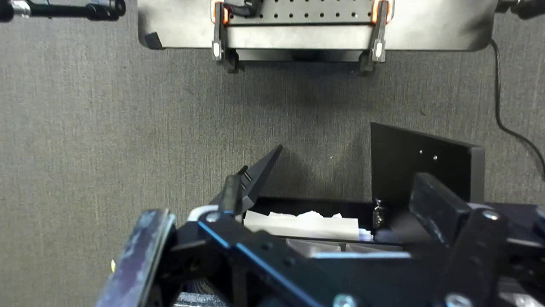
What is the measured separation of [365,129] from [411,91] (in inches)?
8.54

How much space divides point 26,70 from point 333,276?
5.884 feet

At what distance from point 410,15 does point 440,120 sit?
0.82 meters

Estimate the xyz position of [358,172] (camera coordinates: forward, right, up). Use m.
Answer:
(1.260, 0.344, -0.070)

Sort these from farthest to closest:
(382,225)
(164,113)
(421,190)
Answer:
1. (164,113)
2. (382,225)
3. (421,190)

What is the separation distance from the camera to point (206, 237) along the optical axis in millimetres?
109

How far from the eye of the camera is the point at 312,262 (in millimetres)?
86

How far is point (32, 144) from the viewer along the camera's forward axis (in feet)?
4.79

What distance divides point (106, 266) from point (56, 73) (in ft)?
3.02

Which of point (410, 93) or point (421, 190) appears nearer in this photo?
point (421, 190)

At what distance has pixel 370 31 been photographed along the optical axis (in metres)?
0.50

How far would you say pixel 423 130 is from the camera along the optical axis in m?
1.20

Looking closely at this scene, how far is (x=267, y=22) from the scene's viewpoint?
1.708 feet

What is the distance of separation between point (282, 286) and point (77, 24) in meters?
1.63

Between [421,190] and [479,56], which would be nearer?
[421,190]

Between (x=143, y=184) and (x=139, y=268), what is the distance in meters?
1.43

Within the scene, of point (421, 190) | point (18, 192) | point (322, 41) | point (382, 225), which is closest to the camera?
point (421, 190)

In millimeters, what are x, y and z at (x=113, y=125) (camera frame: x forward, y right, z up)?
(1384, -708, 127)

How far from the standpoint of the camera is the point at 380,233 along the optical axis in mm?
1017

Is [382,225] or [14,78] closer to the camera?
[382,225]

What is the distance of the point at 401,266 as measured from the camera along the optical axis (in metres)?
0.09

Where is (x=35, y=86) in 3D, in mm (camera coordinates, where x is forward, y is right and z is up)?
(1416, -1074, 308)

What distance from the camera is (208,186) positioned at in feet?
4.46
